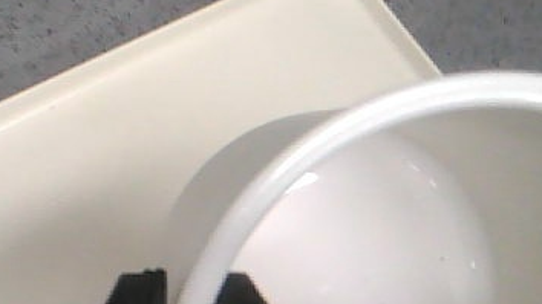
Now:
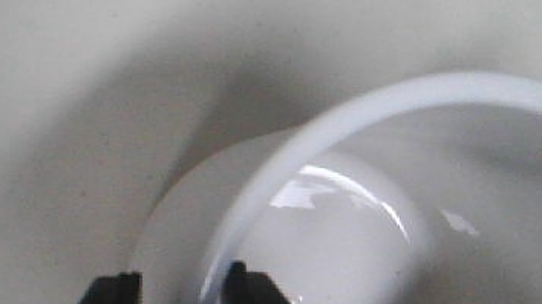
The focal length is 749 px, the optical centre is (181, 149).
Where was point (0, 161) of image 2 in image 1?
[153, 198]
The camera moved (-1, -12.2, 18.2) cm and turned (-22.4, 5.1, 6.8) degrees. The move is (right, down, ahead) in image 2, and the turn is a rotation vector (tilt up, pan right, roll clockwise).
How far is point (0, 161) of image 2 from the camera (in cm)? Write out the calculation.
Match in image 1: (153, 198)
Lens distortion: small
With the camera's turn undone = (153, 198) rotated by (22.4, -5.1, -6.8) degrees = (70, -97)
Parallax in y = -97 − 161 = -258 px
Pixels from centre = -97 − 149 = -246 px
Depth = (focal length × move down − pixels from centre × move ahead) / parallax = (749 × (-12.2) − (-246) × 18.2) / (-258) = (-9137.8 − (-4477.2)) / (-258) = -4660.6 / (-258) = 18.1 cm
